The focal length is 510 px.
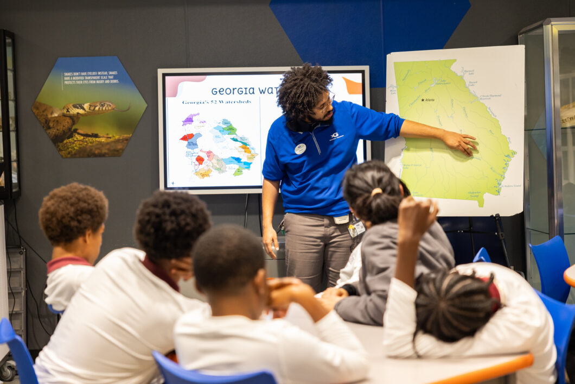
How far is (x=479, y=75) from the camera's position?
138 inches

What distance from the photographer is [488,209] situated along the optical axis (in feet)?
11.6

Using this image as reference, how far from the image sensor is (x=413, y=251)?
136cm

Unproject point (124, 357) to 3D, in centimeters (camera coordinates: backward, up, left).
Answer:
(-136, -44, 43)

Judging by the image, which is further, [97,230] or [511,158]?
[511,158]

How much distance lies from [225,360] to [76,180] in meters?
3.32

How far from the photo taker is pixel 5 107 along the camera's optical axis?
3.72 meters

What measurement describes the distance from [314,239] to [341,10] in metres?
1.95

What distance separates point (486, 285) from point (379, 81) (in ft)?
9.51

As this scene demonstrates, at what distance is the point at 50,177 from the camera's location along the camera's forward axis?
399 cm

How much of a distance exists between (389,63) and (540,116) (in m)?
1.22

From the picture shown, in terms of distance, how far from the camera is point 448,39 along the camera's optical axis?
3990 millimetres

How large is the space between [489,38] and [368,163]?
2.71 metres

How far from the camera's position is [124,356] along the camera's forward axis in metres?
1.36

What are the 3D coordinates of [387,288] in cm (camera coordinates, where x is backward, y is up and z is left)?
(-155, -29, -30)

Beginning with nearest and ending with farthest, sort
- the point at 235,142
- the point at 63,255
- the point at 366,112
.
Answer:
the point at 63,255 < the point at 366,112 < the point at 235,142

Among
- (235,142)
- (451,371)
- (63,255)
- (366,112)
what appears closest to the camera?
(451,371)

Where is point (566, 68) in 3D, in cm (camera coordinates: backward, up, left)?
(-373, 90, -202)

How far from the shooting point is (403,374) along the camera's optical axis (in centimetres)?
127

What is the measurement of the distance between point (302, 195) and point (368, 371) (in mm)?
1809

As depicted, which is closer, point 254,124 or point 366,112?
point 366,112

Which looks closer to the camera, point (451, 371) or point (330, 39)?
point (451, 371)

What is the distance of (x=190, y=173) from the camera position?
388cm
